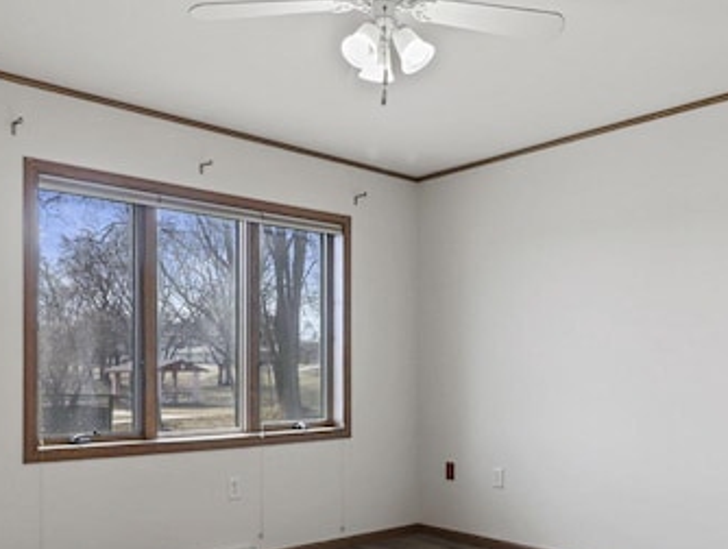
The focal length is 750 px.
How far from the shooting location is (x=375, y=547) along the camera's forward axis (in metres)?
4.76

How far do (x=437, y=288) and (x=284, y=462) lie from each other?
1696 millimetres

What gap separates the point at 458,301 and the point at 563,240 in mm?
918

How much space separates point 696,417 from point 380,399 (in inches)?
83.6

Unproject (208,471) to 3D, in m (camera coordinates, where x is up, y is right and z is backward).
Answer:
(-1.14, -0.89, -4.20)

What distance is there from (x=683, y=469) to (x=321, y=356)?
2.36 meters

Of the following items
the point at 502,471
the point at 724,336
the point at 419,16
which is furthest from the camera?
the point at 502,471

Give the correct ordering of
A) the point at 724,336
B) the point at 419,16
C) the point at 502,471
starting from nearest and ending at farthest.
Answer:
the point at 419,16 < the point at 724,336 < the point at 502,471

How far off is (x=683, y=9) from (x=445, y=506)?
11.3 ft

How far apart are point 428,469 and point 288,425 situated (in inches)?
46.3

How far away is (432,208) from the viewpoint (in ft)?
18.1

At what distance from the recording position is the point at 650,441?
4.01 meters

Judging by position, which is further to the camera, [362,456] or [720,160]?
[362,456]

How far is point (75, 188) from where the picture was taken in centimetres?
394

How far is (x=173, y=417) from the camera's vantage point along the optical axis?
4209 mm

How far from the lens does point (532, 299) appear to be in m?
4.74

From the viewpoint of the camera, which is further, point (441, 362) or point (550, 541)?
point (441, 362)

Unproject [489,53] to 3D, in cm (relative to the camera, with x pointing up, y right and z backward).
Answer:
(96, 56, -343)

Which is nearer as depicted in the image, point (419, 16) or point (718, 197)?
point (419, 16)

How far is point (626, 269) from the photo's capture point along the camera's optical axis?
168 inches

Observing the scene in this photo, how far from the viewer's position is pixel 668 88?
3833 millimetres

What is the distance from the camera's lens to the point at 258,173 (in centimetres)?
470

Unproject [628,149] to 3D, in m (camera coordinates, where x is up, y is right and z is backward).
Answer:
(0.70, 1.52, -4.34)
